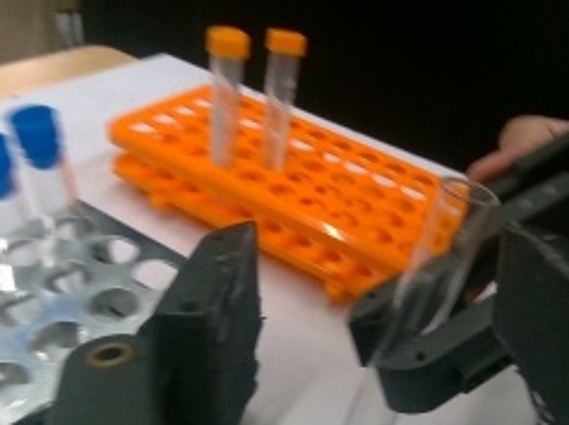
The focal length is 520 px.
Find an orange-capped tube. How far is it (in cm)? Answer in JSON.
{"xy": [286, 42], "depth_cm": 30.9}
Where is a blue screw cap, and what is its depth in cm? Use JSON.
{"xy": [32, 121], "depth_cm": 18.4}
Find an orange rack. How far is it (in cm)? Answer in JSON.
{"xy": [339, 207], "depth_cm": 32.5}
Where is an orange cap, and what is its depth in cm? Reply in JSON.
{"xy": [226, 39], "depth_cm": 28.7}
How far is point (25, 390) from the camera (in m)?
0.16
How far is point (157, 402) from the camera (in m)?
0.07
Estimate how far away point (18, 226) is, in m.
0.19
